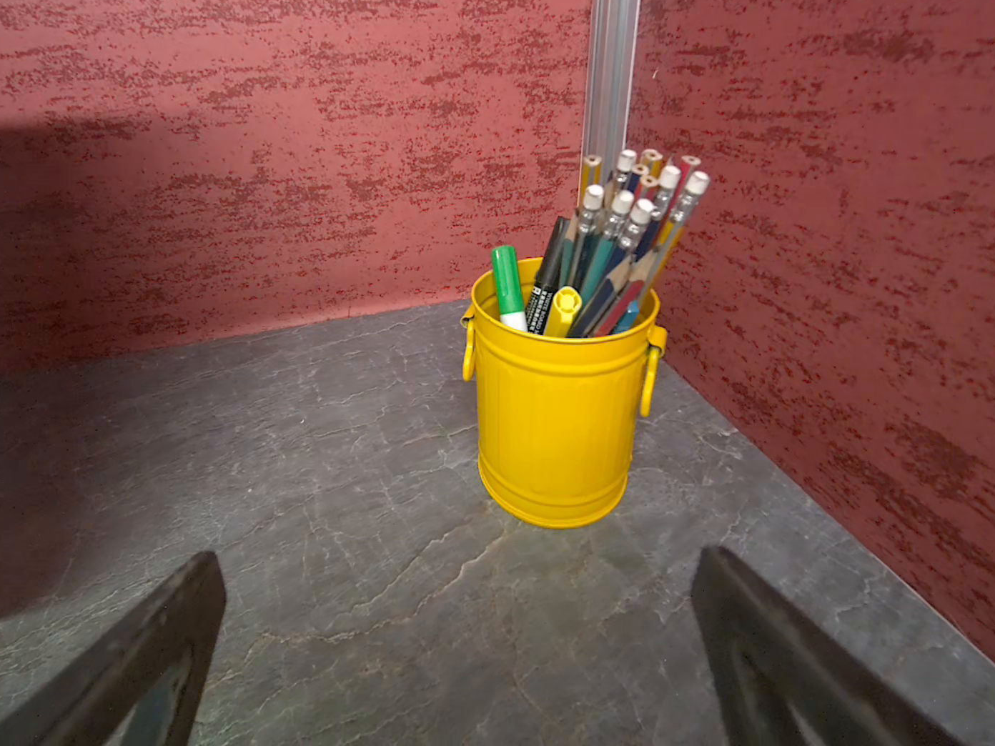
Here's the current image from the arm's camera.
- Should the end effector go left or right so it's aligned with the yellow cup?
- right
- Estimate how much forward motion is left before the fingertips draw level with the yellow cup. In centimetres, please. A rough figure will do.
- about 13 cm
